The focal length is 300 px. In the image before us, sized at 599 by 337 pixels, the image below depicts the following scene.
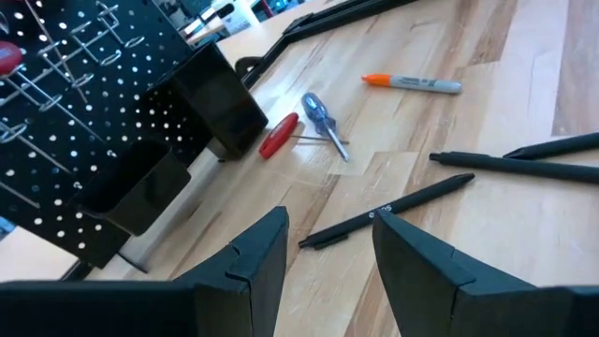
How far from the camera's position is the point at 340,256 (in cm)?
23.8

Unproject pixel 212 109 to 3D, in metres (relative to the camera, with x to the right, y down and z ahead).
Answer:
(-0.112, -0.077, 0.380)

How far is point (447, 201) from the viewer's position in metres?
0.222

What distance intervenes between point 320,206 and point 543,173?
0.170 metres

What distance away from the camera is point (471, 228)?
20.0 cm

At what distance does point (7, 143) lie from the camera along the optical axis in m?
0.304

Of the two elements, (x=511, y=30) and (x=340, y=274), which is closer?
(x=340, y=274)

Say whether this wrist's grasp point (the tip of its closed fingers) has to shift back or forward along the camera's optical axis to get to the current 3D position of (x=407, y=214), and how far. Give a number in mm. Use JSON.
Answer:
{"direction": "forward", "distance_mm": 123}

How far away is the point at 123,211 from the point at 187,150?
18.3cm

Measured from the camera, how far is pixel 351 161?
1.011ft

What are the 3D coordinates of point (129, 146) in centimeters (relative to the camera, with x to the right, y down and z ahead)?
(-21.6, -3.1, 37.7)

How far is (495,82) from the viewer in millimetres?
280

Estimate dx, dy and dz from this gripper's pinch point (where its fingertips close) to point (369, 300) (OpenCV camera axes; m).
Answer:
(0.035, 0.067, 0.093)

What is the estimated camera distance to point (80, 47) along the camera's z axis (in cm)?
34.8

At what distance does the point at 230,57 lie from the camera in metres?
0.951

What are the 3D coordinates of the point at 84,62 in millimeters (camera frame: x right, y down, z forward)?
(-255, -128, 352)

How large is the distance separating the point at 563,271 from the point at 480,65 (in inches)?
8.75

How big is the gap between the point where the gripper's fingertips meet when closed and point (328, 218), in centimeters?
16.4

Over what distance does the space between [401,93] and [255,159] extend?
0.665 ft

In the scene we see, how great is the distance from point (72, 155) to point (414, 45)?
1.462 ft

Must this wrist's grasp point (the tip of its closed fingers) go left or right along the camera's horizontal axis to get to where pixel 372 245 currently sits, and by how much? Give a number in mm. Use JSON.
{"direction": "right", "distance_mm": 43}

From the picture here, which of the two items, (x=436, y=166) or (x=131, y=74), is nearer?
(x=436, y=166)

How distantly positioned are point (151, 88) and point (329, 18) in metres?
0.390

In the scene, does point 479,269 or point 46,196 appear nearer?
point 479,269

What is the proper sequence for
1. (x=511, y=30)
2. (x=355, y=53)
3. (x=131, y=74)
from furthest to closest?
(x=355, y=53) > (x=131, y=74) > (x=511, y=30)

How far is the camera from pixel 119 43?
1.242ft

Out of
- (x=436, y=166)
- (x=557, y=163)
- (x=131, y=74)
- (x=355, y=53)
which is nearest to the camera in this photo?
(x=557, y=163)
